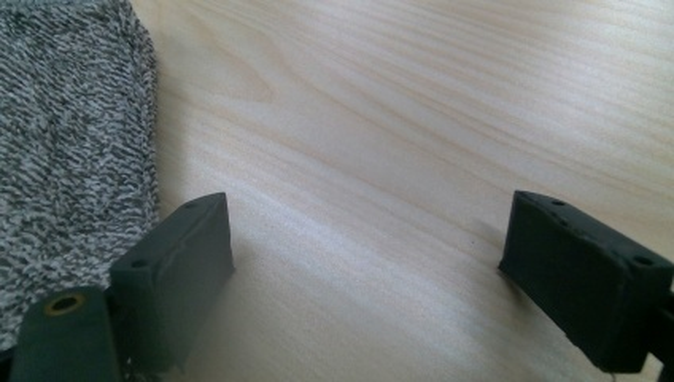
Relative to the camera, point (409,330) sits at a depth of 0.09m.
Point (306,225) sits 0.11m from the camera.
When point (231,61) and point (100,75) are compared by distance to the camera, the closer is point (100,75).
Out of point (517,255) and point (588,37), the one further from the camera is point (588,37).
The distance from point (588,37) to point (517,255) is 0.12m.
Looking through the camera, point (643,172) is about 0.11m away.
